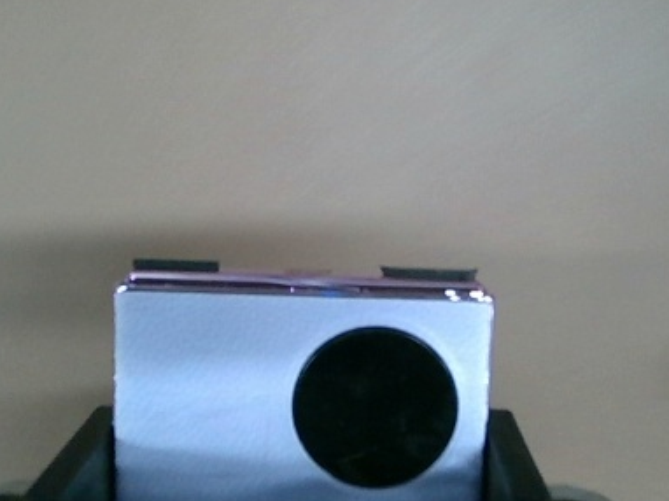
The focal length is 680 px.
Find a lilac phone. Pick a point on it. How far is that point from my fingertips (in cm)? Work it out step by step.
Where the fingertips would meet: at (308, 430), depth ≈ 16.4 cm
Lilac phone: at (305, 433), depth ≈ 13.2 cm
Ahead = object depth - fingertip depth = 13.2 - 16.4 = -3.2 cm
Right of the fingertips ≈ 0.2 cm
Down from the fingertips ≈ -1.1 cm
Total distance = sqrt(ahead^2 + right^2 + down^2) = sqrt((-3.2)^2 + 0.2^2 + (-1.1)^2) = 3.4 cm
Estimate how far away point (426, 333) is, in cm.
13.2
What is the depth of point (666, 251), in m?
0.235
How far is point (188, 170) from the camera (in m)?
0.224
